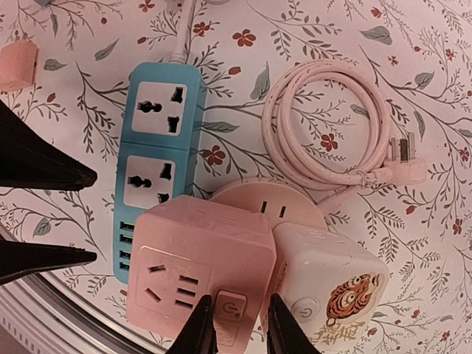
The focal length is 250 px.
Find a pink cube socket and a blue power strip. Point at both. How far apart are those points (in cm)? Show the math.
Pink cube socket: at (199, 269), depth ≈ 9.5 cm
Blue power strip: at (155, 147), depth ≈ 15.4 cm
Difference in the image plane ≈ 6.6 cm
Depth difference = 15.4 − 9.5 = 5.9 cm
Distance = √(difference in the image plane² + depth difference²) = √(6.6² + 5.9²) = 8.9 cm
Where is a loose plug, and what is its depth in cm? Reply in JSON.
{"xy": [402, 166], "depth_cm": 15.5}
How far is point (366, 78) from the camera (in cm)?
17.0
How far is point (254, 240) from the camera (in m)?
0.099
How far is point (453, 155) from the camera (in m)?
0.184
